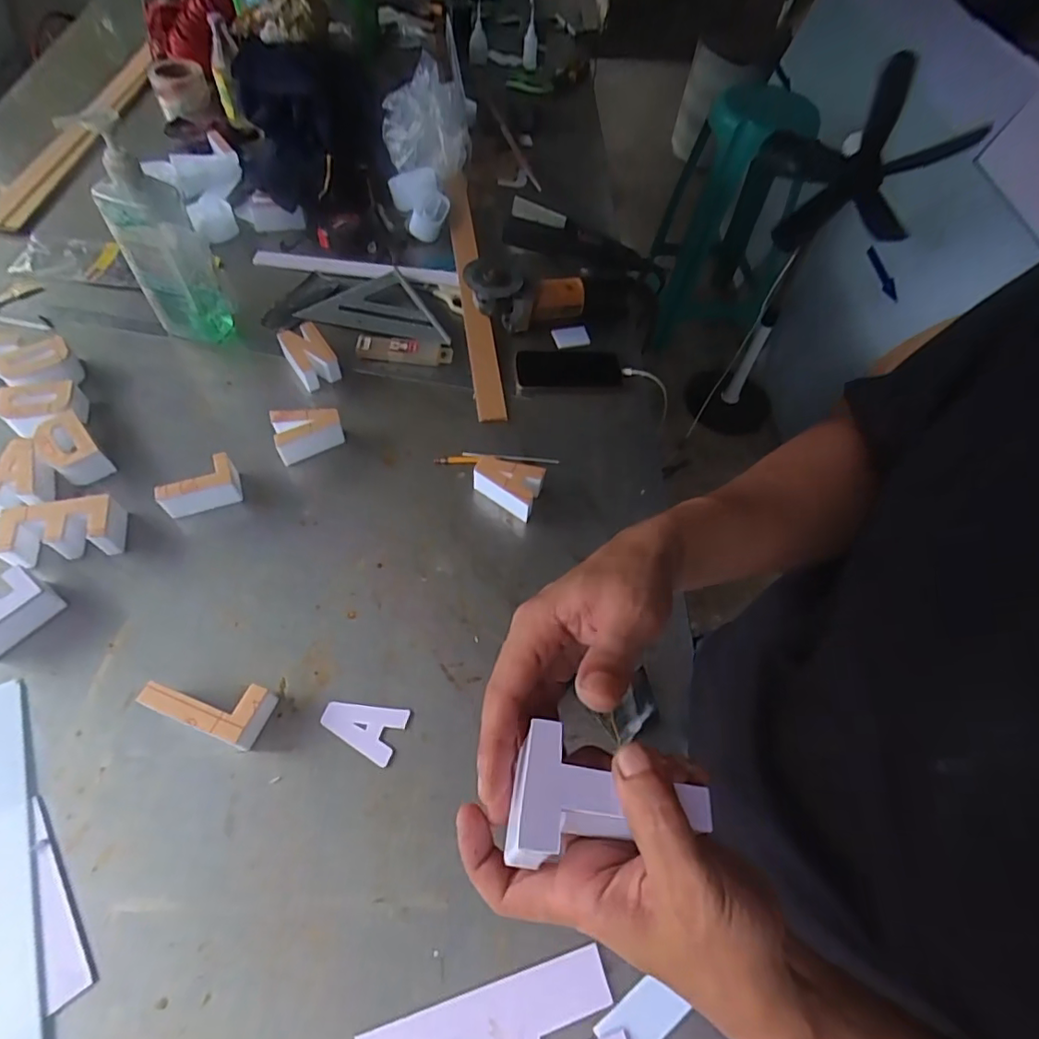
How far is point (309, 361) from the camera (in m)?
0.758
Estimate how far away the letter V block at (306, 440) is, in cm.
72.3
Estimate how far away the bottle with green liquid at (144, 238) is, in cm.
71.8
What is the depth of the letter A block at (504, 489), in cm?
70.5
